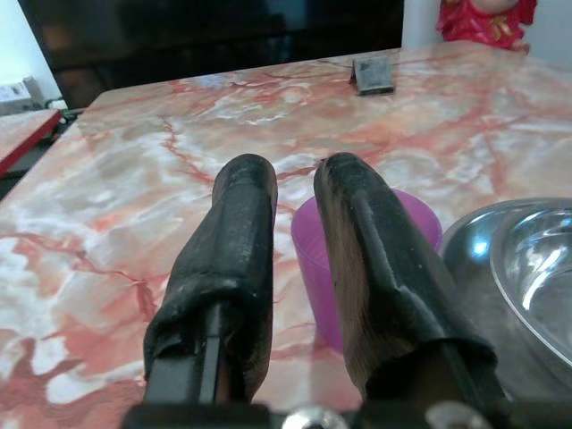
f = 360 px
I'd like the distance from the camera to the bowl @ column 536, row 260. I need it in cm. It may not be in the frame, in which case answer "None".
22.7 cm
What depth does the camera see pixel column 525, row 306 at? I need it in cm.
21.9 cm
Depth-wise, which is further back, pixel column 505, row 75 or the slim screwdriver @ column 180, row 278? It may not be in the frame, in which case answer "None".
None
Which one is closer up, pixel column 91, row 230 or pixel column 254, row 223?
pixel column 254, row 223
